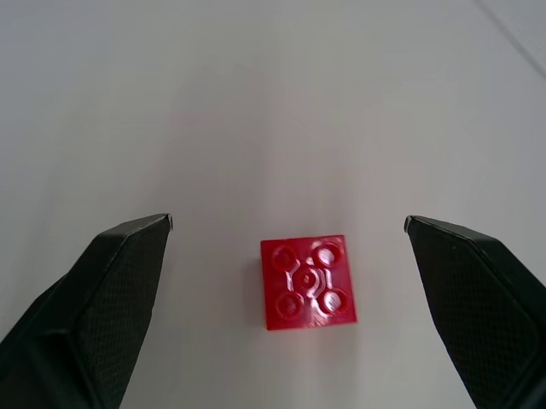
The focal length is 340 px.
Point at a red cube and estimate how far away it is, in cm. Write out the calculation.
Pixel: (307, 282)
Endpoints: (304, 238), (311, 326)
Apparent size = √((311 - 304)² + (326 - 238)²) = 88 px
Real size ≈ 3.0 cm
Distance = focal length × real size / apparent size = 340 × 3.0 / 88 = 11.6 cm
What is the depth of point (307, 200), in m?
0.17
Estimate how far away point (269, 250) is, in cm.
12.2
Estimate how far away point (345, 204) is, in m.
0.16
